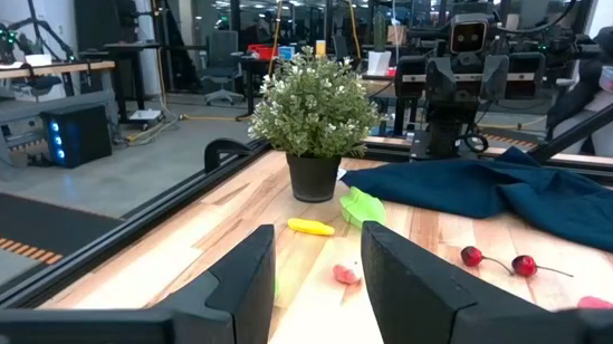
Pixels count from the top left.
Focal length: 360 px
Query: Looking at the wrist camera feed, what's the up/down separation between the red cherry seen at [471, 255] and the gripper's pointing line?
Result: down: 16.6 cm
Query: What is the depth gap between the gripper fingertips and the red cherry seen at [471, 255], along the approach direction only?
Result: approx. 25.2 cm
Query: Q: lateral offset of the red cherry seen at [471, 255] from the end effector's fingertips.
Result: right: 20.0 cm
